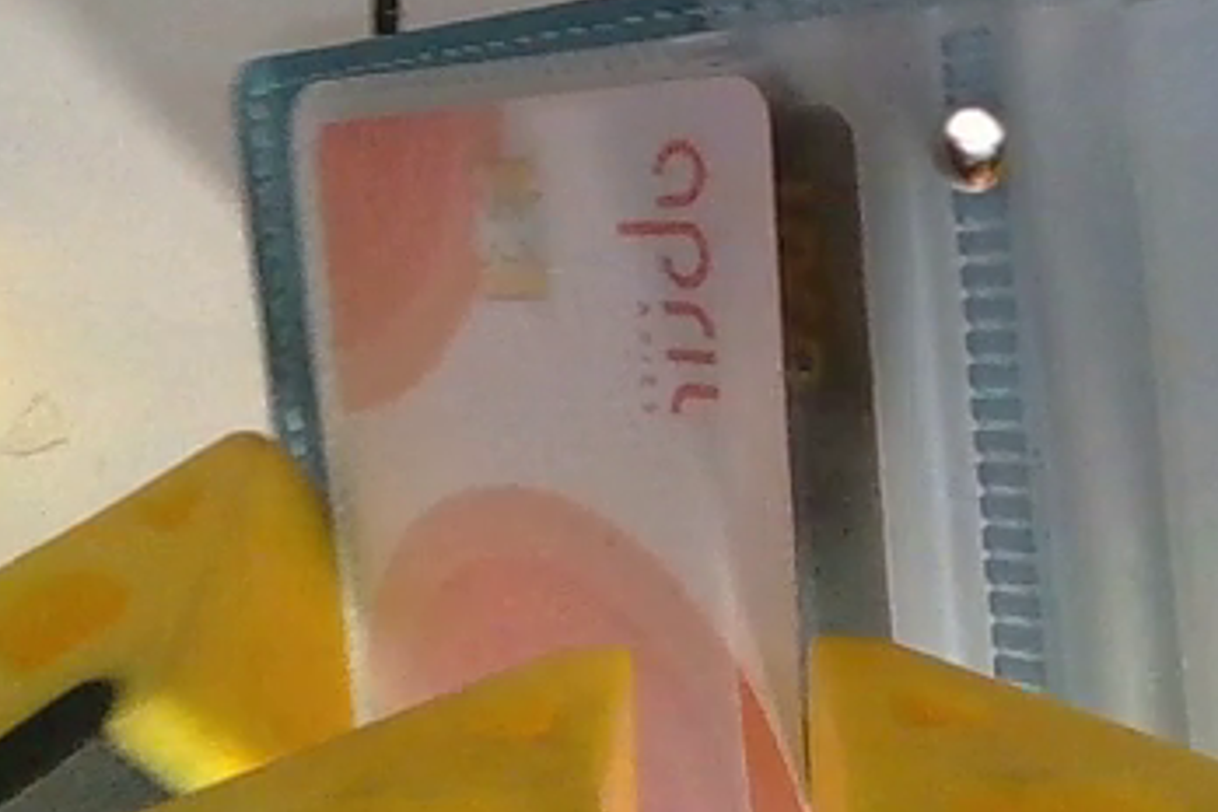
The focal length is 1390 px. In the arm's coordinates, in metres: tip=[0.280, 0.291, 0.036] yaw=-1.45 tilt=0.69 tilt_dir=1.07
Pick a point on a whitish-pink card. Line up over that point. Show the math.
Whitish-pink card: pixel (565, 365)
Spot straight below the gripper: (782, 667)
Gap right in the image: about -0.019 m
Gap up in the image: about 0.020 m
Image right, in the arm's axes = (cos(yaw), sin(yaw)) = (cos(-1.45), sin(-1.45)) = (0.121, -0.993)
Image up, in the arm's axes = (-sin(yaw), cos(yaw)) = (0.993, 0.121)
Move = gap right * image right + gap up * image up = -0.019 * (0.121, -0.993) + 0.020 * (0.993, 0.121) = (0.018, 0.021) m
Goal = tip + move = (0.280, 0.291) + (0.018, 0.021) = (0.298, 0.312) m
Length of the move = sqrt(0.018^2 + 0.021^2) = 0.028 m
Lined up already (within 0.02 m)? 0.028 >= 0.02, so no
